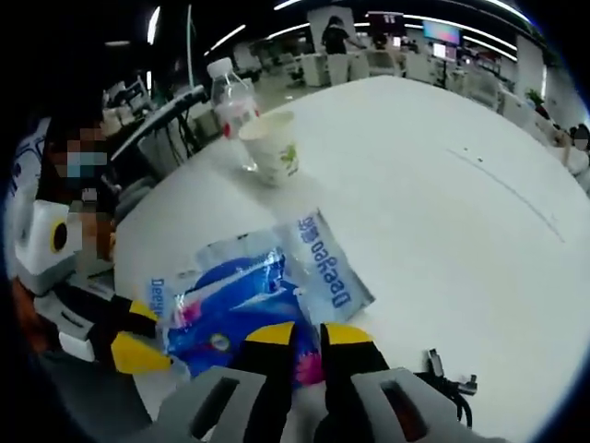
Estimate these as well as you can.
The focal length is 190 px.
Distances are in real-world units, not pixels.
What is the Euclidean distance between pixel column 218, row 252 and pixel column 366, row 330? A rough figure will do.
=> about 158 mm
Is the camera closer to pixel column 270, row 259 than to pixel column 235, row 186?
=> yes
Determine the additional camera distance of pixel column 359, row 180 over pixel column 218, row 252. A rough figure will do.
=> about 41 mm
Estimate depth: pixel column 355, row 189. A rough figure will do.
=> about 222 mm
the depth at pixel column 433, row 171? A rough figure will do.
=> about 218 mm
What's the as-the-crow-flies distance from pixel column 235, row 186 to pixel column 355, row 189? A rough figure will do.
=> about 170 mm
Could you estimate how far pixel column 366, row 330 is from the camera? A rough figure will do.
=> about 132 mm
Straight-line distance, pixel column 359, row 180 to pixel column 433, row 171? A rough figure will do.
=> about 113 mm
